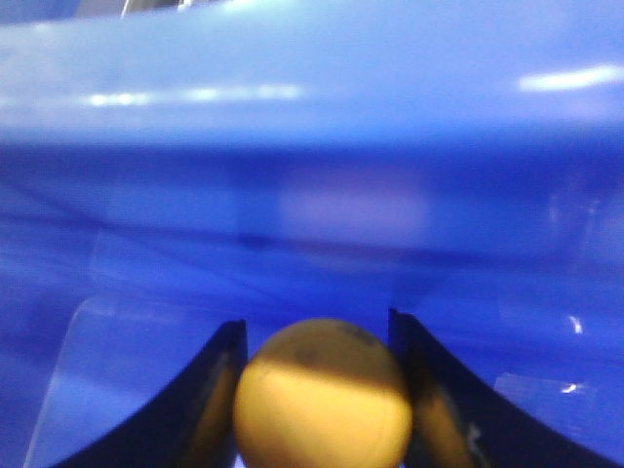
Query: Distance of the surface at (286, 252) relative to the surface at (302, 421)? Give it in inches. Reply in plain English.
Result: Approximately 1.4 inches.
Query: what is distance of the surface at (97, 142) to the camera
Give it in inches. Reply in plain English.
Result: About 2.8 inches from the camera.
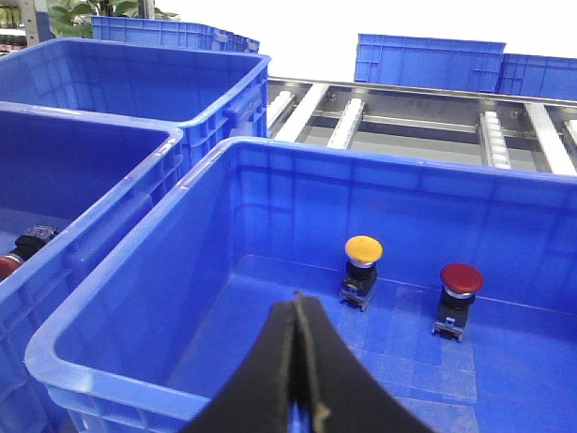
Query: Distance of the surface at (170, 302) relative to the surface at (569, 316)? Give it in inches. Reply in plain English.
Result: Approximately 16.7 inches.
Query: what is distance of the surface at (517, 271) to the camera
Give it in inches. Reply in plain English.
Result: About 19.7 inches from the camera.
